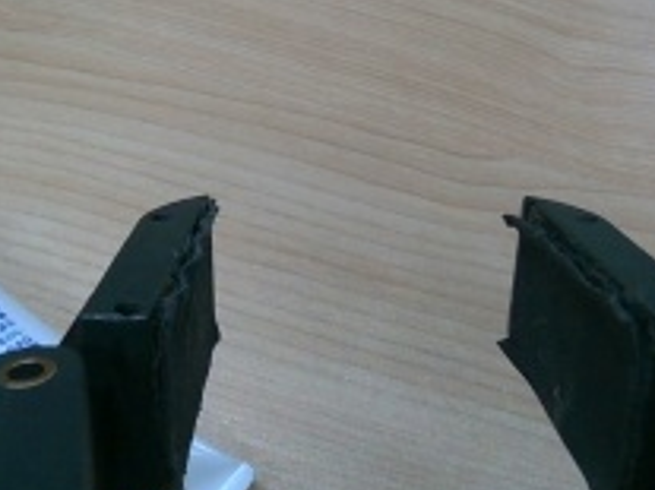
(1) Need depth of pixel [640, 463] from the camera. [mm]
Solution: 77
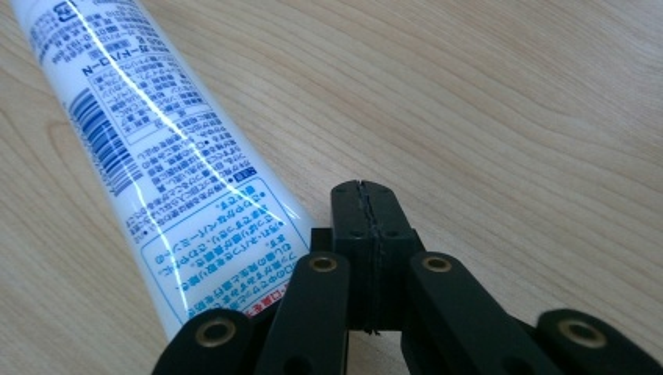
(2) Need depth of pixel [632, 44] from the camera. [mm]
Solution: 159
